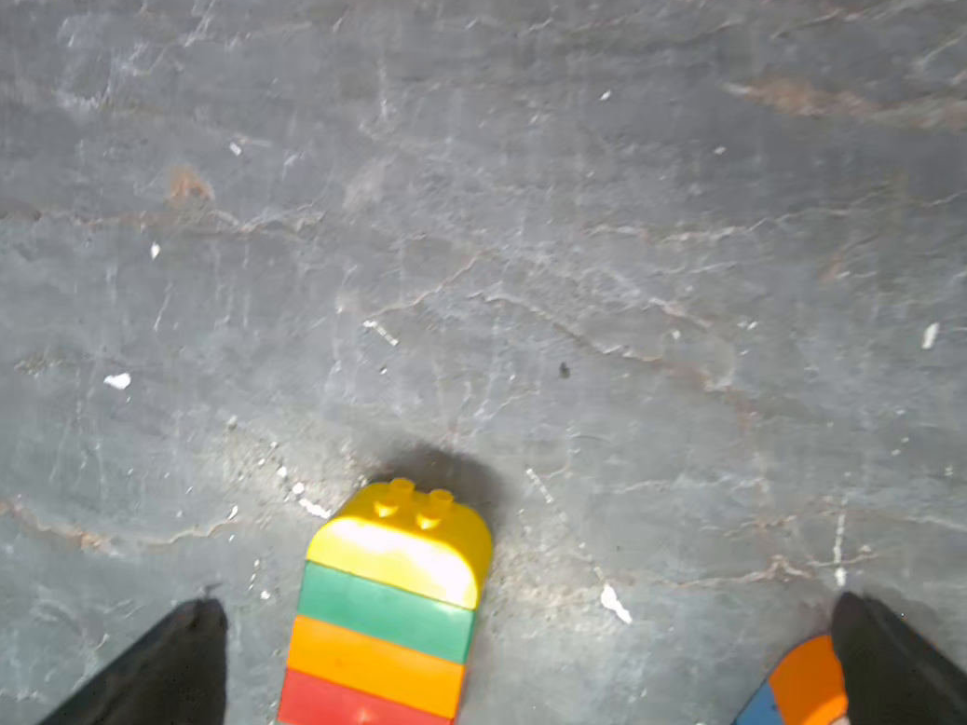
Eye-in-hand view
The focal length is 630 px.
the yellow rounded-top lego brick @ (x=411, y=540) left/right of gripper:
left
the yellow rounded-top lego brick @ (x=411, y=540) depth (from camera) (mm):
220
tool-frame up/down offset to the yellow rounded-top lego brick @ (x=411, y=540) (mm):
87 down
